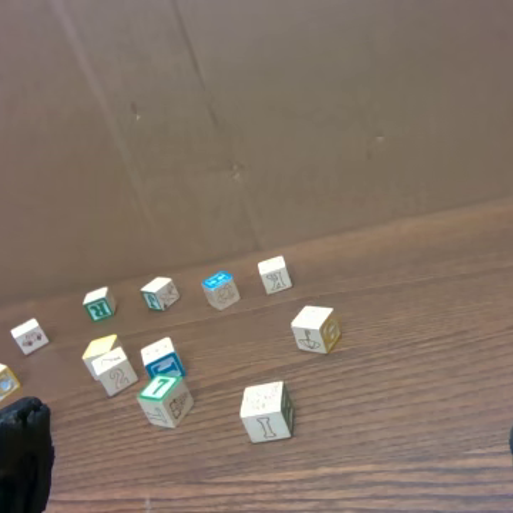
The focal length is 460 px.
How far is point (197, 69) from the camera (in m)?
0.56
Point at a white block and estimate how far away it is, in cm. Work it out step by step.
Position in the image: (265, 411)
Opposite edges: (262, 385), (271, 439)
Apparent size = √((271 - 262)² + (439 - 385)²) = 55 px
Real size ≈ 3.8 cm
Depth = focal length · real size / apparent size = 460 · 3.8 / 55 = 31.8 cm
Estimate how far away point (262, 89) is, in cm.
56.8
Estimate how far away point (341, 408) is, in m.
0.35
